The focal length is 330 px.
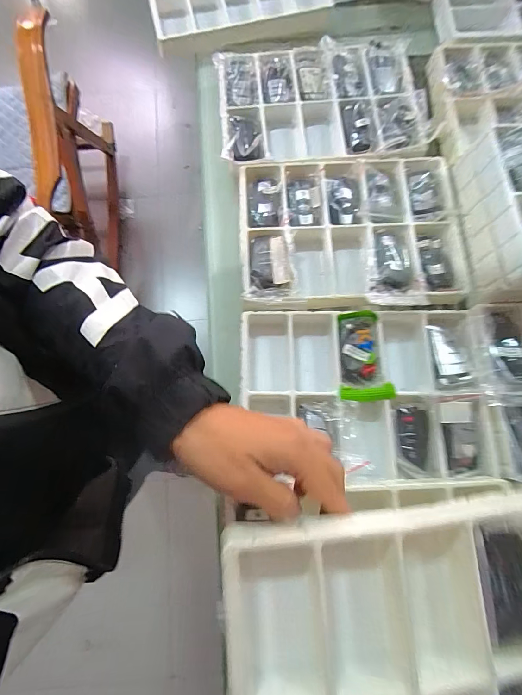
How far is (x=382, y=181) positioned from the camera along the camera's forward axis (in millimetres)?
401

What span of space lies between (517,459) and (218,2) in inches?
27.20

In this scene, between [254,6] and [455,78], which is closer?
[455,78]

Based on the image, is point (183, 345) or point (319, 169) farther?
point (319, 169)

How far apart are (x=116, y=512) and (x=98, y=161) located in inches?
60.63

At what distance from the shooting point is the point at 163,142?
1.62 meters

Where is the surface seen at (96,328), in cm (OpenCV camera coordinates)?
(-10.5, -1.1, 20.4)

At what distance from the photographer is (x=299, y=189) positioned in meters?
0.40

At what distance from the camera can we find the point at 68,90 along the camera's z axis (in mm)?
1071

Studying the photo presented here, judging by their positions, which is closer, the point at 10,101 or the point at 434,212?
the point at 434,212

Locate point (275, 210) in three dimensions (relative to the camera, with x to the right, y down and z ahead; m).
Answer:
(0.016, -0.156, 0.392)

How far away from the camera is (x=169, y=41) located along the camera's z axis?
46.6 centimetres

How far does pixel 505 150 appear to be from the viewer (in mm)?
359

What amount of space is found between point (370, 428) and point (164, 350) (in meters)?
0.23

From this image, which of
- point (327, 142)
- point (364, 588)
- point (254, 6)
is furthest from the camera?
point (254, 6)

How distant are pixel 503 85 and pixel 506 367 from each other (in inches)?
14.01

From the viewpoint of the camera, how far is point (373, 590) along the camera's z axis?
0.20 m

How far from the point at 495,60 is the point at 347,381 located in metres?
0.46

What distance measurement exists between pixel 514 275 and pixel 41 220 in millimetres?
403

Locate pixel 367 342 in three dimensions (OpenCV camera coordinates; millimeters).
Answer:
(109, -3, 346)

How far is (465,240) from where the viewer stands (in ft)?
1.28

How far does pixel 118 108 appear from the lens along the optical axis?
1.62 m

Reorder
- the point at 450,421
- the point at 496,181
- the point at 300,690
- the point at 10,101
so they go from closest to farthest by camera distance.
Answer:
the point at 300,690, the point at 450,421, the point at 496,181, the point at 10,101
